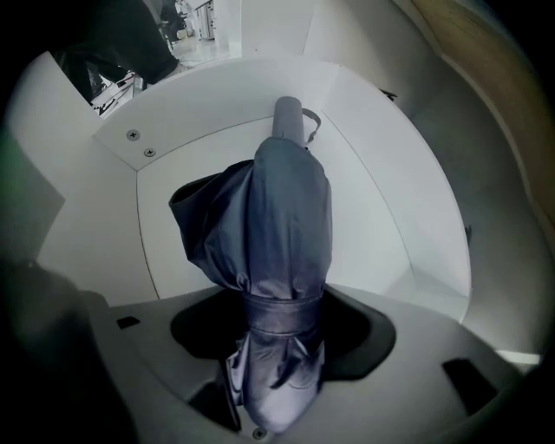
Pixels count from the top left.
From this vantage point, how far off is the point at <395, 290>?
24.1 cm

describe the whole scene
A folded dark blue-grey umbrella lies across the middle of the view, its handle with a wrist loop pointing away from the camera and its lower end over the dark gripper. Behind it is a white bin-like enclosure with angled panels and a couple of screws on the left. Past the edges there's a dark shape and some clutter at the upper left, and a tan curved surface at the upper right.

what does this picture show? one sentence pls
A wrist-camera view of a folded dark blue-grey umbrella at the gripper, in front of a white panelled bin-like enclosure.

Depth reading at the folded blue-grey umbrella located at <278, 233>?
6.7 cm

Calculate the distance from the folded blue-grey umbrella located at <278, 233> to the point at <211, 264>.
4.8 cm

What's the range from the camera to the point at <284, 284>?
6.7 cm

